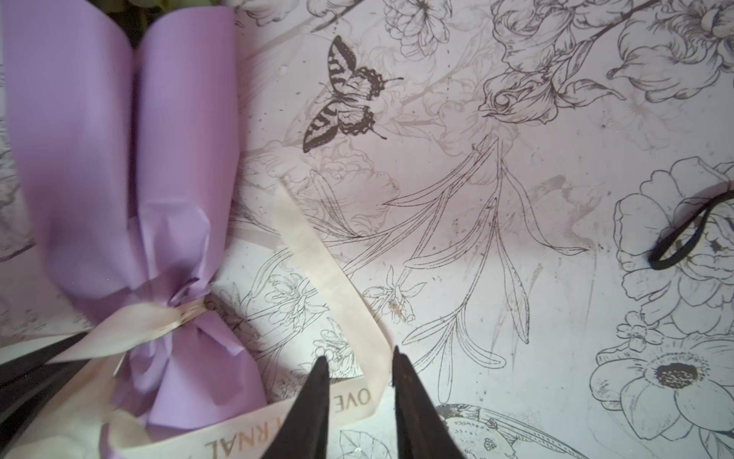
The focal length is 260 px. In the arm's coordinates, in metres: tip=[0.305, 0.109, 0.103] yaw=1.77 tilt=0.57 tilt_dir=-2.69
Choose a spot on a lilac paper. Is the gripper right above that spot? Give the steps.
Lilac paper: at (128, 243)
Spot straight below the gripper: (378, 307)
Offset right in the picture ≈ -0.144 m
Offset up in the picture ≈ 0.045 m
Picture right, in the arm's axes = (cos(yaw), sin(yaw)) = (cos(1.77), sin(1.77)) = (-0.198, 0.980)
Picture up, in the arm's axes = (-sin(yaw), cos(yaw)) = (-0.980, -0.198)
Move = offset right · picture right + offset up · picture up = -0.144 · (-0.198, 0.980) + 0.045 · (-0.980, -0.198) = (-0.016, -0.150) m
New position = tip + move = (0.305, 0.109) + (-0.016, -0.150) = (0.289, -0.041) m
Length of the move = √((-0.016)² + (-0.150)²) = 0.151 m
Lined up (within 0.02 m)? 0.151 ≥ 0.02, so no
